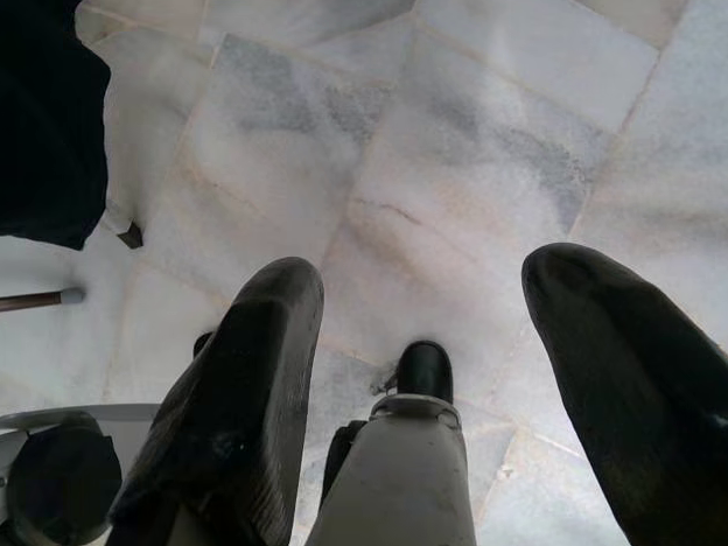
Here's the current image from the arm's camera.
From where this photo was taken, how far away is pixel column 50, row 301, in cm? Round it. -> 67
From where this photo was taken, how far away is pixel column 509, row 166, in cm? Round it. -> 60
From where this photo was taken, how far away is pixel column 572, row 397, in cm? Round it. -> 8
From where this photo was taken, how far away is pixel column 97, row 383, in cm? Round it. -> 70
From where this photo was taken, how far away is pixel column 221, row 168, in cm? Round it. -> 66
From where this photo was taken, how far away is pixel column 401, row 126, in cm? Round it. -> 62
